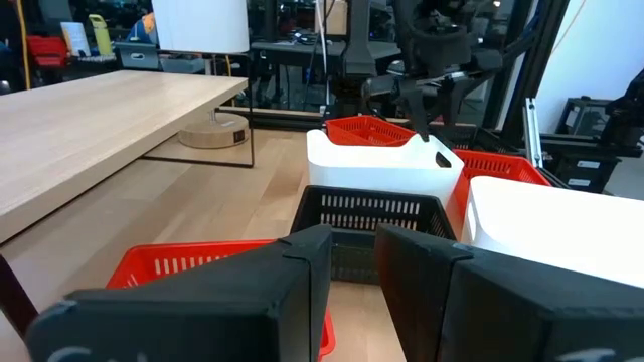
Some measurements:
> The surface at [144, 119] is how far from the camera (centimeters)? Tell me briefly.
About 29.6 cm from the camera.
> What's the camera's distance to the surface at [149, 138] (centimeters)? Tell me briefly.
Roughly 26.3 cm from the viewpoint.
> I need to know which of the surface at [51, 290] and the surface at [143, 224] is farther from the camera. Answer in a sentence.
That's the surface at [143, 224].
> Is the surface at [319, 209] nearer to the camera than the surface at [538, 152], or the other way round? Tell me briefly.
Closer: the surface at [319, 209]
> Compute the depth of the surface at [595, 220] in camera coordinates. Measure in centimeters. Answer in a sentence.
That's 31.6 cm.
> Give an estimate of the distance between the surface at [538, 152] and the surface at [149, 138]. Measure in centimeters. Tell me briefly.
About 74.1 cm.
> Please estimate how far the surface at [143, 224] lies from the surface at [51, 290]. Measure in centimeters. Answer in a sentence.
They're about 12.6 cm apart.
